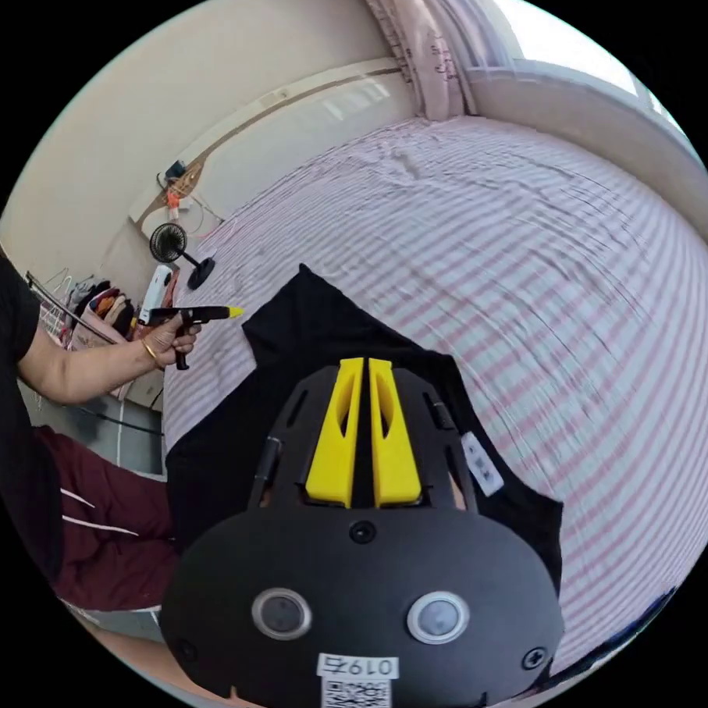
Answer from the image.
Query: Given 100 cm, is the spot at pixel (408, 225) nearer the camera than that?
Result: yes
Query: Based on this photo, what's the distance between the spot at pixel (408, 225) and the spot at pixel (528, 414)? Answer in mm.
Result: 404
